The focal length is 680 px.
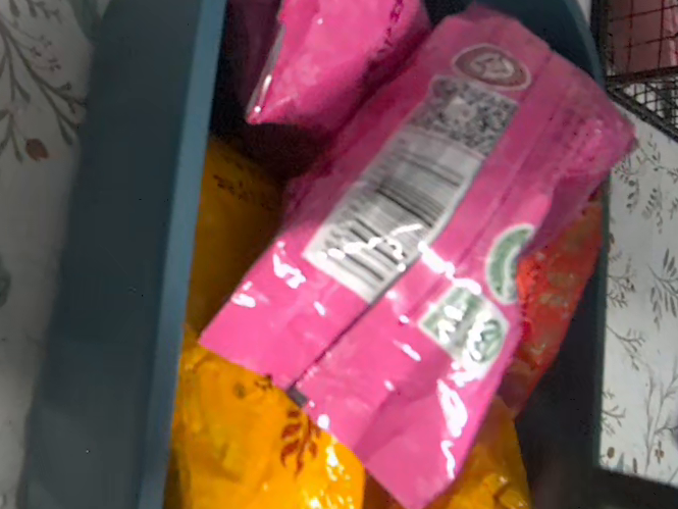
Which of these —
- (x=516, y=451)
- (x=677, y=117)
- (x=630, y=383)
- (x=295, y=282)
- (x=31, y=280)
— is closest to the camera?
(x=295, y=282)

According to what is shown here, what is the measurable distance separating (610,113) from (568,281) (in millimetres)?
53

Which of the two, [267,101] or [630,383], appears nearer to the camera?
[267,101]

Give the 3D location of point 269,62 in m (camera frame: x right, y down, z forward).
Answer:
(-0.015, -0.037, 0.140)

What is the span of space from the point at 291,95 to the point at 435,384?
0.196ft

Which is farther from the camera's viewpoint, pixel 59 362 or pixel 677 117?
pixel 677 117

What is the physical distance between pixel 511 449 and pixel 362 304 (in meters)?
0.095

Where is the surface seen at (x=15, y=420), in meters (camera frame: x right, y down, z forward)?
(-0.078, 0.039, 0.155)

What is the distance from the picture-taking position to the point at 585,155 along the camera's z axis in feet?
0.545

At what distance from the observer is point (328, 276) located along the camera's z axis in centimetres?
13.5

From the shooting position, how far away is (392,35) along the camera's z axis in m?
0.158

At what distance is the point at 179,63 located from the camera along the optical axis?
12.3 cm

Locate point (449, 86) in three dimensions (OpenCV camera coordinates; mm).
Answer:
(21, -33, 154)

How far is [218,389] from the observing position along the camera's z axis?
13.3 cm

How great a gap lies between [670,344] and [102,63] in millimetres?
404

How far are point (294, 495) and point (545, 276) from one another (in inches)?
3.96

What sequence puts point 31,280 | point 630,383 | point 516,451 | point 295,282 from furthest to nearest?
point 630,383
point 516,451
point 31,280
point 295,282

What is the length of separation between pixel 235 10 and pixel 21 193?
2.58 inches

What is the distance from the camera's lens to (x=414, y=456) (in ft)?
0.469

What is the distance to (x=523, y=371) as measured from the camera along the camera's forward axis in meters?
0.216

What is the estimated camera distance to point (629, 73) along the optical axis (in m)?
0.389

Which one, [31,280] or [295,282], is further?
[31,280]

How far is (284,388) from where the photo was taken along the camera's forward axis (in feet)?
0.436
